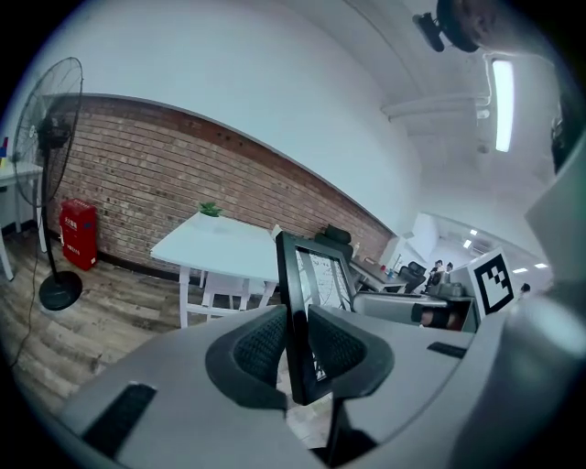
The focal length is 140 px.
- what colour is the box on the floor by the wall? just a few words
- bright red
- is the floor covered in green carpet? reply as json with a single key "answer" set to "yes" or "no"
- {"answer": "no"}
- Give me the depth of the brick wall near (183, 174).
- 34.5 in.
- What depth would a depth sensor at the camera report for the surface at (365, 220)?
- 78.6 in.
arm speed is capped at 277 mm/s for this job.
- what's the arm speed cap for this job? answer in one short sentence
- the arm speed is capped at 277 mm/s.
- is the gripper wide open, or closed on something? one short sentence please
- it's closed on a dark-framed object.
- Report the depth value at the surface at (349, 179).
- 56.5 in.
